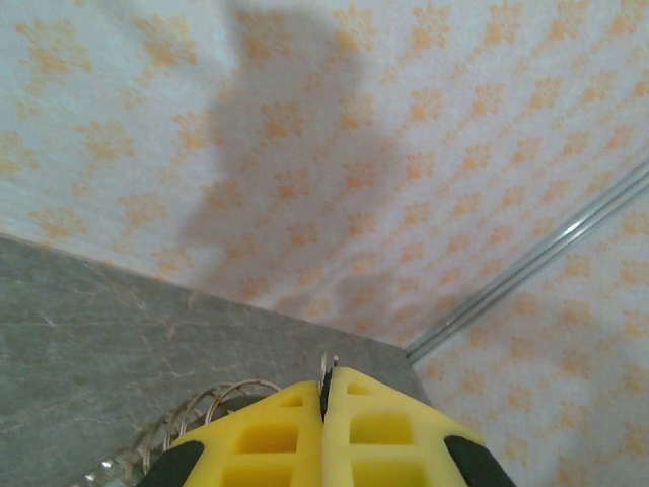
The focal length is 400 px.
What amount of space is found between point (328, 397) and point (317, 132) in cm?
44.6

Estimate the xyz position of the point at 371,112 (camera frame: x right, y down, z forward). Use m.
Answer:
(0.065, -0.164, 0.495)

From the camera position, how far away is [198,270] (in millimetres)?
582

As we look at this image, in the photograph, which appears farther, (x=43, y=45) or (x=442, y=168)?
(x=442, y=168)

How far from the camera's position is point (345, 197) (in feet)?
1.892

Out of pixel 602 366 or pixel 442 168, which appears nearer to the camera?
pixel 442 168

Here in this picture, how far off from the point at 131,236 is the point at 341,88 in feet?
1.049

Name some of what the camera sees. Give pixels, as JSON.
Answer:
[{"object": "keyring", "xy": [177, 426]}]

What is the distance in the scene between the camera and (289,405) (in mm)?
78

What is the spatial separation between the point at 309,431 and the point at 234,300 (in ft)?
1.961

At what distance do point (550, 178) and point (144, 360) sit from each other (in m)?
0.688

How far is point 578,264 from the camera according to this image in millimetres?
782

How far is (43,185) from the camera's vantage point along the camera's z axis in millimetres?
429

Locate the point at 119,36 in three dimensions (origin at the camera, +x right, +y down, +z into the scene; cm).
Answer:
(-18.3, -19.0, 36.0)

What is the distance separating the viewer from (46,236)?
0.470 metres

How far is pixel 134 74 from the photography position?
385 mm

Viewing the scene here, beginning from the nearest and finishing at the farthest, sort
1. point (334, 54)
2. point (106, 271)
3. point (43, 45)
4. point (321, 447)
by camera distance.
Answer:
point (321, 447) < point (43, 45) < point (334, 54) < point (106, 271)

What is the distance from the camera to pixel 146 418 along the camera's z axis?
0.411 m
